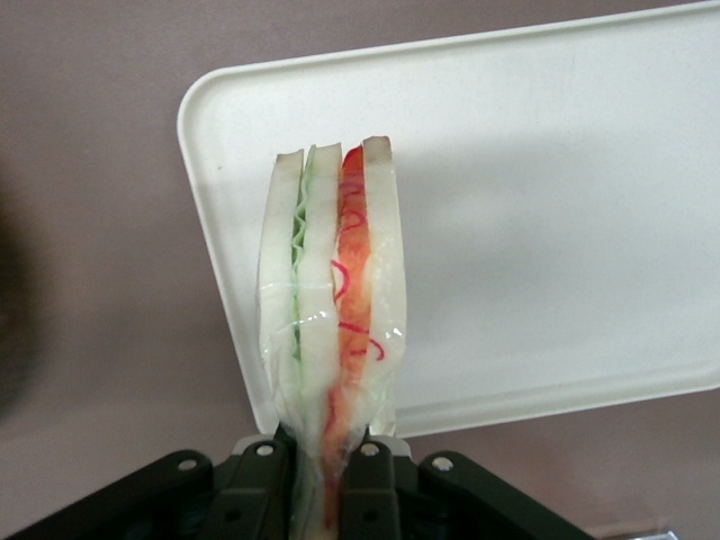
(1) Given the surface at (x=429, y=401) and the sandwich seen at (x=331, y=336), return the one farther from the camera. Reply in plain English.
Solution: The surface at (x=429, y=401) is deeper.
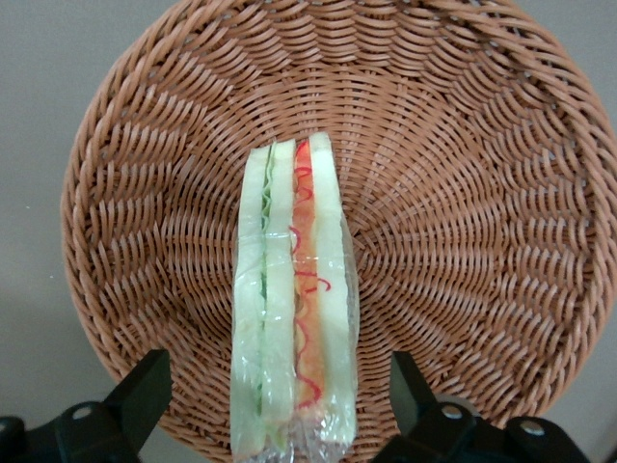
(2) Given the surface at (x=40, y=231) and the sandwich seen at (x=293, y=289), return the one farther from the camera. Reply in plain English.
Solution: The surface at (x=40, y=231) is deeper.
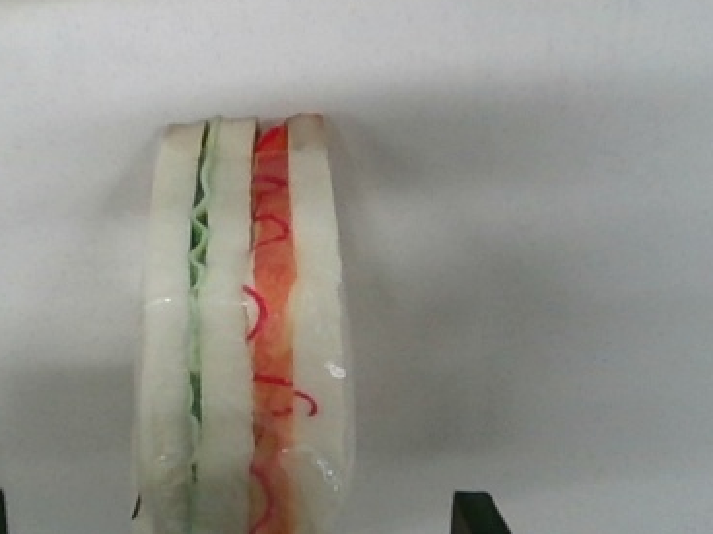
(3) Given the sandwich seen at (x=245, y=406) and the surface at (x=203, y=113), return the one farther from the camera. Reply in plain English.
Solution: The surface at (x=203, y=113) is deeper.
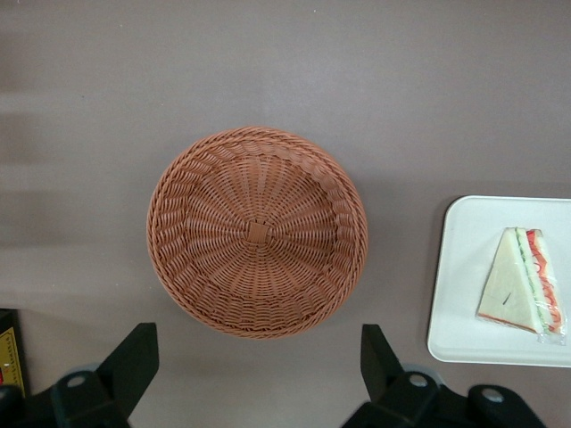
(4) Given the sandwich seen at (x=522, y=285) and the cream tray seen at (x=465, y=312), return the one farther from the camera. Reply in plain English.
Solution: The cream tray is deeper.
